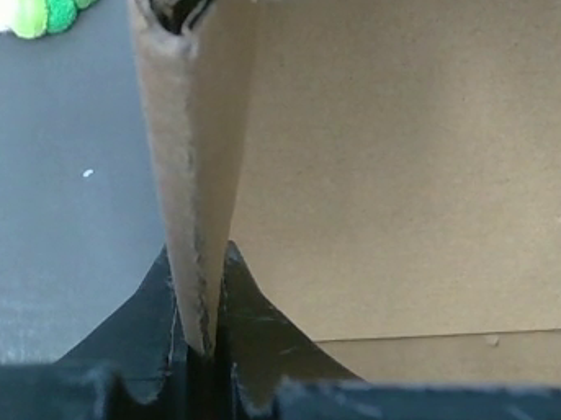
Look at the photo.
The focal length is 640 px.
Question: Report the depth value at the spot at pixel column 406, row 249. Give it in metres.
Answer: 0.195 metres

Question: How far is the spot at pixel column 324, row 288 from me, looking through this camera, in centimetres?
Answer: 20.5 centimetres

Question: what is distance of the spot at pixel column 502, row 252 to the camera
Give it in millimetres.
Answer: 200 millimetres

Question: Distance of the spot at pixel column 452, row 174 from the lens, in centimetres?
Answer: 17.2 centimetres

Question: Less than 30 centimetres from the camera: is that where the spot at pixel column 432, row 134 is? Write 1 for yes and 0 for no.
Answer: 1

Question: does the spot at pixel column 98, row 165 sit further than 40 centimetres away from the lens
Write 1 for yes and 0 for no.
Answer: 0

